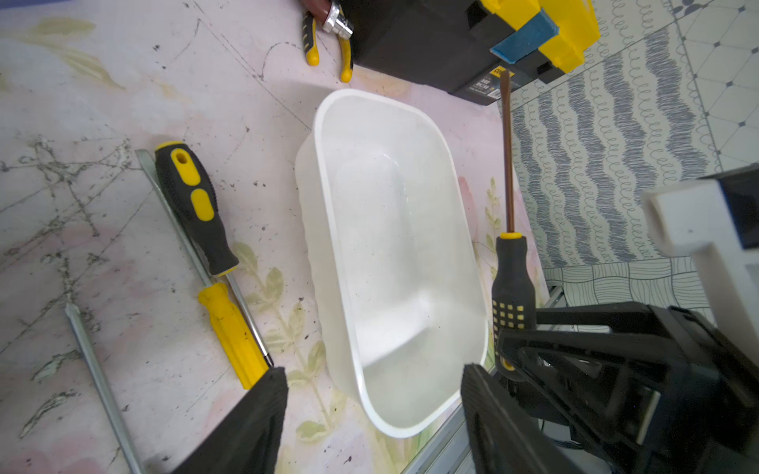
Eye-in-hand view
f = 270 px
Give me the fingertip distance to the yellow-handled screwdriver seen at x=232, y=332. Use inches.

Approximately 4.8 in.

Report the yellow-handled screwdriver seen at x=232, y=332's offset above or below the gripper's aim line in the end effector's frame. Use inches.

Down: 1.8 in.

